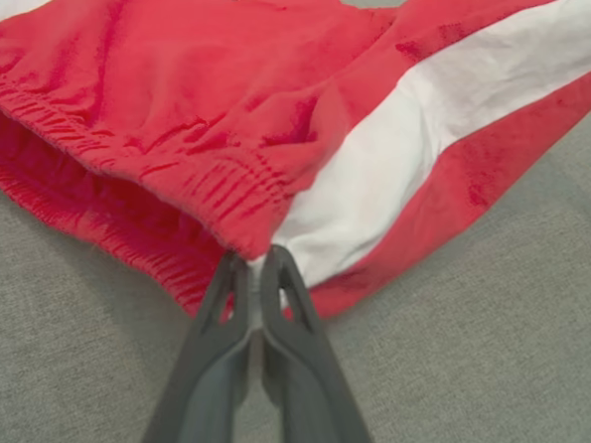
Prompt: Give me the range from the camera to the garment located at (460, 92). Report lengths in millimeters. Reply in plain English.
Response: The depth of the garment located at (460, 92) is 200 millimetres.

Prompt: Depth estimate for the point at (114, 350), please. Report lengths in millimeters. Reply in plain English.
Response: The camera's distance to the point at (114, 350) comes out to 178 millimetres.

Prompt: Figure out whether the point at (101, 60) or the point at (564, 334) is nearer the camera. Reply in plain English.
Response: For the point at (564, 334) versus the point at (101, 60), closer to the camera is the point at (101, 60).

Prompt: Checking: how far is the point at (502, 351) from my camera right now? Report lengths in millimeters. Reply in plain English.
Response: From the lens, the point at (502, 351) is about 245 millimetres away.

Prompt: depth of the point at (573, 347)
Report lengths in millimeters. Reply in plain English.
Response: Judging by eye, the point at (573, 347) is 265 millimetres from the camera.

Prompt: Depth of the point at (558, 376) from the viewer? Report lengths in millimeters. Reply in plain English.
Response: The distance from the camera to the point at (558, 376) is 254 millimetres.

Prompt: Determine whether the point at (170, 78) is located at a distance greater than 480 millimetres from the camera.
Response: nope

